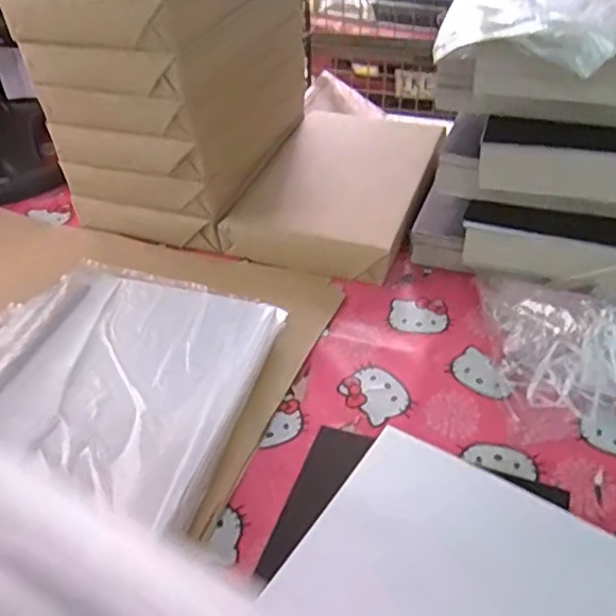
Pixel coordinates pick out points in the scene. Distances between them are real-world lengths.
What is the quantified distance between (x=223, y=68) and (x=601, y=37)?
476 mm

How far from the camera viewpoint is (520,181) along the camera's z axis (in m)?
0.750

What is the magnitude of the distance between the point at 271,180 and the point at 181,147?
16.8cm

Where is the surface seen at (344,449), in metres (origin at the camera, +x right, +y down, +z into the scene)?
(0.037, 0.145, 0.648)

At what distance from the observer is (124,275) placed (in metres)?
0.859

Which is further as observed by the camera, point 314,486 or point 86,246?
point 86,246

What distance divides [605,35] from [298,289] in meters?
0.486

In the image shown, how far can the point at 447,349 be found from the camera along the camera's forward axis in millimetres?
795

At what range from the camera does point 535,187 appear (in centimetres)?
74.9

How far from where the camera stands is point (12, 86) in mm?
1408

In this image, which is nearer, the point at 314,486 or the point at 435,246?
the point at 314,486

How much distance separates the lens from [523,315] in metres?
0.739

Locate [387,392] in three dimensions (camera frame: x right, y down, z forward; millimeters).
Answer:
(93, 99, 745)

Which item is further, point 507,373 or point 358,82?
point 358,82

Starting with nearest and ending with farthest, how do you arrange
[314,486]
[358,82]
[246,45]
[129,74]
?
[314,486] → [129,74] → [246,45] → [358,82]

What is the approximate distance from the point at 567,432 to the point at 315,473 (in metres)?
0.280

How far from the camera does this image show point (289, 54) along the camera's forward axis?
40.34 inches

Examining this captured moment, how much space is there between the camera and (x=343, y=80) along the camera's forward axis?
2099 millimetres

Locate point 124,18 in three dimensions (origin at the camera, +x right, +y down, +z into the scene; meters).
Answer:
(-0.223, -0.352, 0.771)

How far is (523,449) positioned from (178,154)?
584mm

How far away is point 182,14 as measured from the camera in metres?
0.762

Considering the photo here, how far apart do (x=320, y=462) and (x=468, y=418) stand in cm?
18.7

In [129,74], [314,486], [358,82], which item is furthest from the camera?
[358,82]
